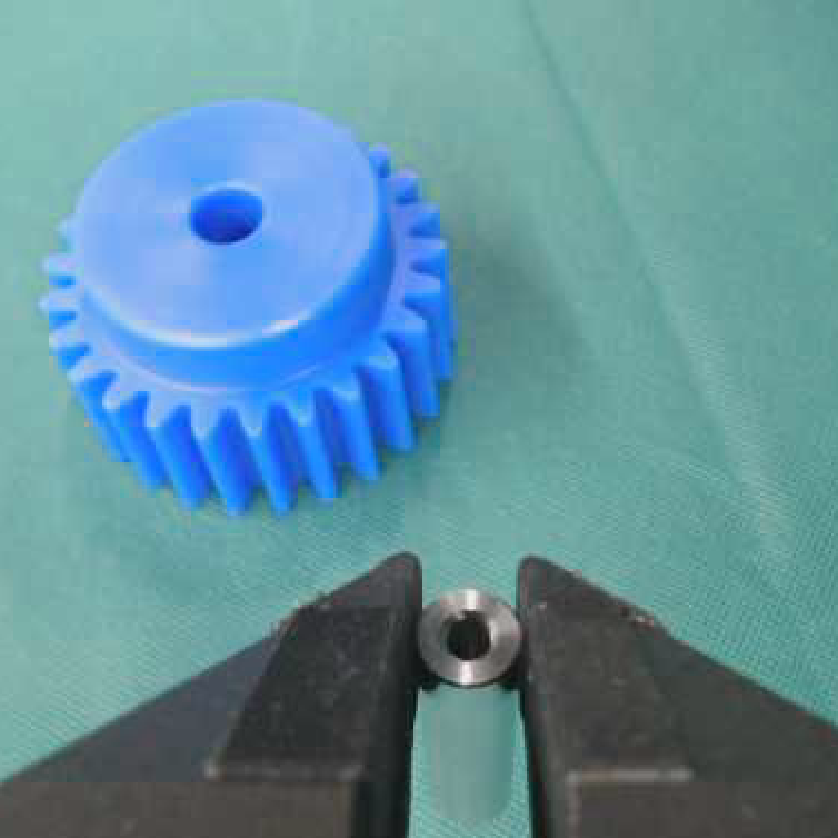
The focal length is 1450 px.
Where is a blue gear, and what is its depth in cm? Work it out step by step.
Location: (245, 305)
Edge pixels: (59, 357), (446, 254)
Size in the image = sqrt((446 - 59)^2 + (357 - 254)^2) = 400 px
Actual size: about 7.6 cm
Depth = focal length * actual size / size in the image = 1450 * 7.6 / 400 = 27.6 cm
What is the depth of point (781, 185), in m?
0.32
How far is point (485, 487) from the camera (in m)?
0.29
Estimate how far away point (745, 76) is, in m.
0.34
